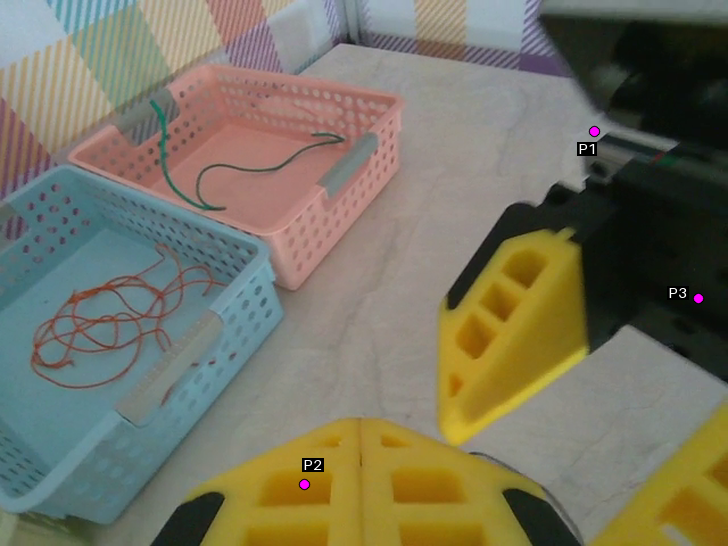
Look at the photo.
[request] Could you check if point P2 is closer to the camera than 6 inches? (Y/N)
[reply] Y
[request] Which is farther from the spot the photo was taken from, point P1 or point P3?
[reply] point P1
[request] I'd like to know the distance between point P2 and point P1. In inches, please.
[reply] 20.6
